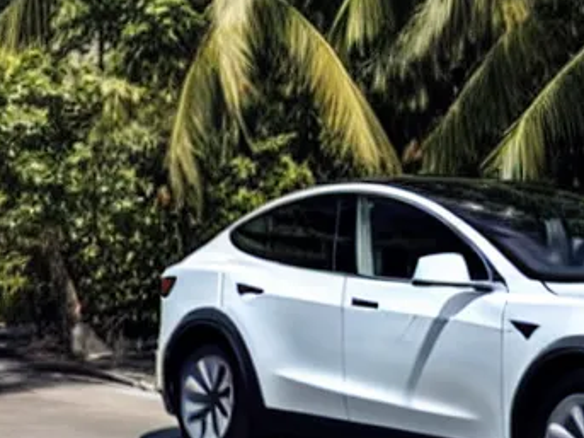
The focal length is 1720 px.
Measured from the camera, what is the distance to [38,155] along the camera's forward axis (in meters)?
16.9

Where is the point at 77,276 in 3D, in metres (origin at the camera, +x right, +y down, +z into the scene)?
(-2.35, 0.63, 19.06)

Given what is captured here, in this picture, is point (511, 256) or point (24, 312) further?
point (24, 312)

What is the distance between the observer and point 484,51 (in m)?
16.9

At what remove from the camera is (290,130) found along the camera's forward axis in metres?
17.6

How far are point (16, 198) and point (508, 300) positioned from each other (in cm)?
1003

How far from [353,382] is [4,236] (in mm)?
10506

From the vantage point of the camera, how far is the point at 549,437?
25.6ft

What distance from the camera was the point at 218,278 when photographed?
32.2 ft

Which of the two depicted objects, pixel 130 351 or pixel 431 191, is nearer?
pixel 431 191

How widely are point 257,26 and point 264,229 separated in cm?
702

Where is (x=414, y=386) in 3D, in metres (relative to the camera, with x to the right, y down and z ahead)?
(0.60, 0.82, 8.45)

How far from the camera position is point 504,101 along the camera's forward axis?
15.1m

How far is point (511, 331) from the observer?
7.96 metres

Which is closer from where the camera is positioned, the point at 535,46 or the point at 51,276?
the point at 535,46

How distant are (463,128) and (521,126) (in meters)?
1.08

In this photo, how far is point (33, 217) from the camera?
55.7 feet

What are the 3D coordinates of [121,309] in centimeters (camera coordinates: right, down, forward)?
(-184, 97, 1874)

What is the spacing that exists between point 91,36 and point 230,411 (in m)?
8.55

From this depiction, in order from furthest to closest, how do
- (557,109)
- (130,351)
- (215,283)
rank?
(130,351)
(557,109)
(215,283)

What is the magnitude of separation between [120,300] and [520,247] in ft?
35.0

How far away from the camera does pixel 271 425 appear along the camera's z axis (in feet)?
30.8

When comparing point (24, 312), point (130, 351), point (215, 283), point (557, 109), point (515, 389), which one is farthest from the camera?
point (24, 312)
